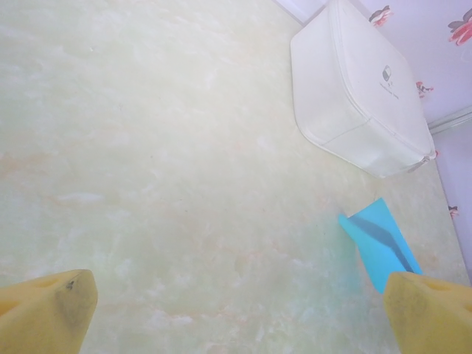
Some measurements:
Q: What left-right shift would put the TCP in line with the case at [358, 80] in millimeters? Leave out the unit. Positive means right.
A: +157
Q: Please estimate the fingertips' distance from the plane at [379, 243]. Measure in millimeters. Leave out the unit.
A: 302
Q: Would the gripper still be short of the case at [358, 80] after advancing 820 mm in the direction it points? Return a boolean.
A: false
